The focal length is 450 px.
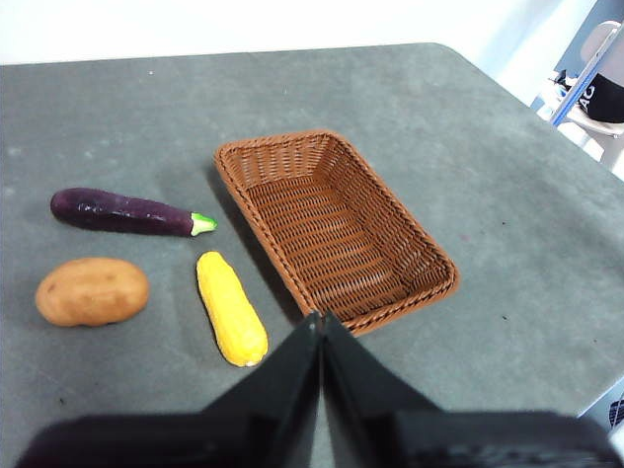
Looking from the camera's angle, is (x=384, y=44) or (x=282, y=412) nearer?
(x=282, y=412)

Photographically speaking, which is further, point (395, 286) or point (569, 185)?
point (569, 185)

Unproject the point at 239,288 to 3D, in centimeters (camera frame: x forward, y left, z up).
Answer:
(45.1, 7.3, -5.5)

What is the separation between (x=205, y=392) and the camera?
41.2cm

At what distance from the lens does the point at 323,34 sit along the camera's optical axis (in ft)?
2.98

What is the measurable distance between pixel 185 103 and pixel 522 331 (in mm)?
575

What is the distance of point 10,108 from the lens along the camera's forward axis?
59.9 centimetres

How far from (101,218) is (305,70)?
517 millimetres

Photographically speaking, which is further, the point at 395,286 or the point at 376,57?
the point at 376,57

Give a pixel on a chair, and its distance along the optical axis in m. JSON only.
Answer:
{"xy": [609, 57], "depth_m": 1.219}

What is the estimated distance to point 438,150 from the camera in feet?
2.55

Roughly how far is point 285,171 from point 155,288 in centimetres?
24.0

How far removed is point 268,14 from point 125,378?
0.67 metres

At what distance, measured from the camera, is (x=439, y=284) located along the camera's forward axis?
48.5cm

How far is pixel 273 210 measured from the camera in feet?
1.88

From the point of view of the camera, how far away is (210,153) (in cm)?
63.3

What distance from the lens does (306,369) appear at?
0.327 ft

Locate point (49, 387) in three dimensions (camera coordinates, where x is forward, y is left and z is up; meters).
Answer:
(0.384, 0.221, -0.130)
